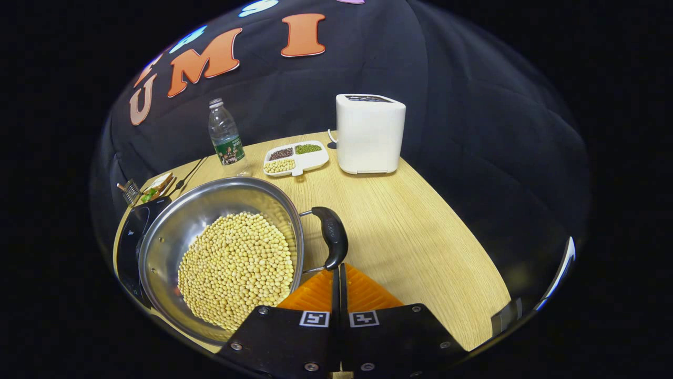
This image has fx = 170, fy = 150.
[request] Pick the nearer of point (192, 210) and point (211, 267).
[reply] Point (211, 267), it seems.
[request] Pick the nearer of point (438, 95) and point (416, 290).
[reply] Point (416, 290), it seems.
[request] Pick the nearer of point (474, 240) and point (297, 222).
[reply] Point (297, 222), it seems.
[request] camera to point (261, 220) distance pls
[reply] It's about 24.5 cm away.
